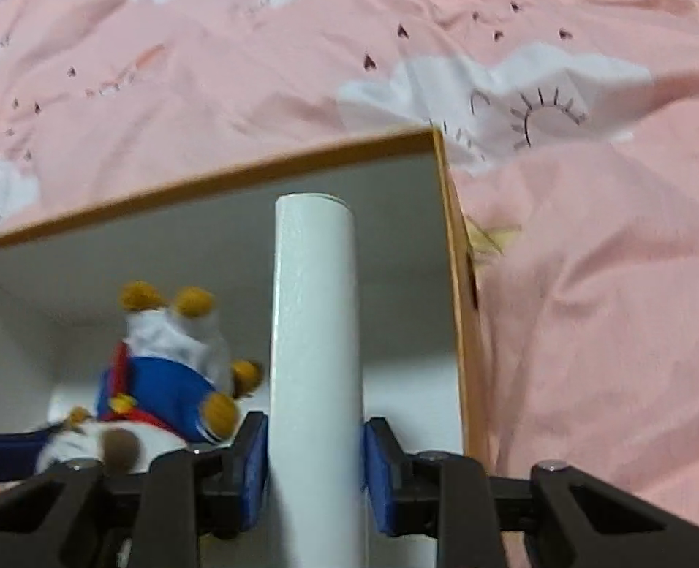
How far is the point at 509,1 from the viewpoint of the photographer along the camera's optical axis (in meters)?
0.545

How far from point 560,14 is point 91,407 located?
47.9 centimetres

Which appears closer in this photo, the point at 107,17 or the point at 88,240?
the point at 88,240

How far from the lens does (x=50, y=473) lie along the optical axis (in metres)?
0.083

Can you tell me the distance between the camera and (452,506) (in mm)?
82

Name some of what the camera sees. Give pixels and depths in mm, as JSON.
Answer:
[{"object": "white tube", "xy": [317, 361], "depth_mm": 141}, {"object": "pink quilt", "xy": [656, 260], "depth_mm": 238}]

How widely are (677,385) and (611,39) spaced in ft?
1.004

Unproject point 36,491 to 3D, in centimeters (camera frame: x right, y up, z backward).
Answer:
(-5.2, -3.5, -7.7)

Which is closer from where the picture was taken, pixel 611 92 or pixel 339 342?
pixel 339 342

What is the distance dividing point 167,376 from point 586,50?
0.371 m

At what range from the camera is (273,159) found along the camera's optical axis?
0.223 meters

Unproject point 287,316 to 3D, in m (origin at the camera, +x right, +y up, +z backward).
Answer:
(-0.017, -0.009, -0.149)

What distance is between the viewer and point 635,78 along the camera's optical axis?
0.335 m

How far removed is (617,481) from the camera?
0.176 m

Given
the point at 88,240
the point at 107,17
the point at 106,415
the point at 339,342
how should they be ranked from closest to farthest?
the point at 339,342 < the point at 106,415 < the point at 88,240 < the point at 107,17

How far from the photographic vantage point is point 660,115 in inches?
13.13

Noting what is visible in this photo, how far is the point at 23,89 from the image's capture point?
0.620 meters

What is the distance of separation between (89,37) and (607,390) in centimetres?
77.7
